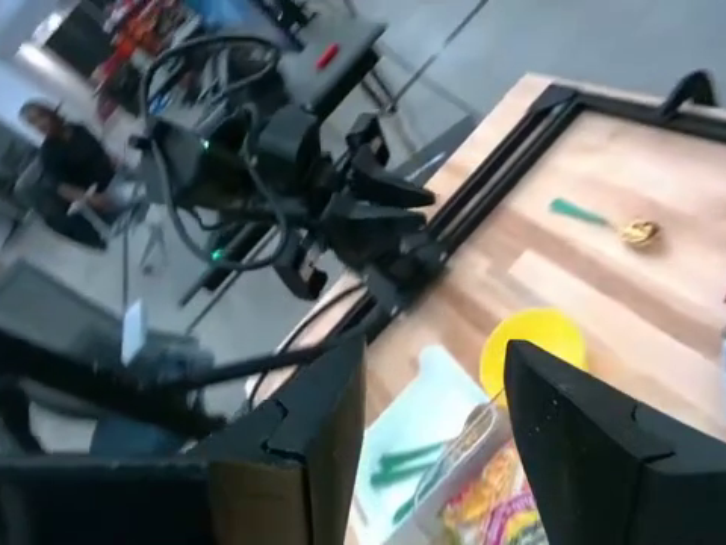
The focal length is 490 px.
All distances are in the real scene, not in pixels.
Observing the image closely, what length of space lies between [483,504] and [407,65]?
3.192m

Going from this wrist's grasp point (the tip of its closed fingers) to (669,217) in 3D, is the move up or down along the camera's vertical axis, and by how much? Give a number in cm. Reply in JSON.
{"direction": "up", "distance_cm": 8.3}

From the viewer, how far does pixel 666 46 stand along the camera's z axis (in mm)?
1822

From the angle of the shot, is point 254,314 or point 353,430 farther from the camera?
point 254,314

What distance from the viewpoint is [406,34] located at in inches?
137.94

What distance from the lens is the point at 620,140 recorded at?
648 millimetres

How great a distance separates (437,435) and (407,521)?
0.127m

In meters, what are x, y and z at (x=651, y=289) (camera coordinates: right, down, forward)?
(0.315, 0.019, 0.514)

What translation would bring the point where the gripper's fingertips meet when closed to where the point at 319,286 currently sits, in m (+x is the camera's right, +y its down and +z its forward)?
(-0.052, -0.007, 0.300)

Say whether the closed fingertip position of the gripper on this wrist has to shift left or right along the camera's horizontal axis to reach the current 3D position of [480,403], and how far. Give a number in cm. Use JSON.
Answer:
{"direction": "right", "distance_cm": 12.0}

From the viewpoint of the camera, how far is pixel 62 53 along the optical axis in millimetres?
4601

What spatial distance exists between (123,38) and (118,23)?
0.432 feet

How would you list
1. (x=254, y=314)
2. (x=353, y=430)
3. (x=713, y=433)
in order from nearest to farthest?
1. (x=353, y=430)
2. (x=713, y=433)
3. (x=254, y=314)

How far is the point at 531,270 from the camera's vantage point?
634 millimetres

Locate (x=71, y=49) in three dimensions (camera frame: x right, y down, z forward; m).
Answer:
(-2.635, -2.027, 4.601)

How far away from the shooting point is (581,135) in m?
0.702

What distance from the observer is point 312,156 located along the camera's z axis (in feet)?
1.321

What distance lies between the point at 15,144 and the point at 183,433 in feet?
18.750

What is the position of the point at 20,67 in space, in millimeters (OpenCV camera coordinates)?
(-3242, -1946, 4839)

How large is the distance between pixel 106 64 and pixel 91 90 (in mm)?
547

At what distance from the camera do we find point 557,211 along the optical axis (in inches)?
25.88

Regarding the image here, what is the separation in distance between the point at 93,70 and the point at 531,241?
5.236m

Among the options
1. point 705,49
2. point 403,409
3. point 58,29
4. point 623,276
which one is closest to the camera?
point 623,276

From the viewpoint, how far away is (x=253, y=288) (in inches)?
115.41

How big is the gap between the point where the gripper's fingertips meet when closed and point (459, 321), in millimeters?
577

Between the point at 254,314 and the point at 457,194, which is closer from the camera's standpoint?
the point at 457,194

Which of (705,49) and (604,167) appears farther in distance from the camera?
(705,49)
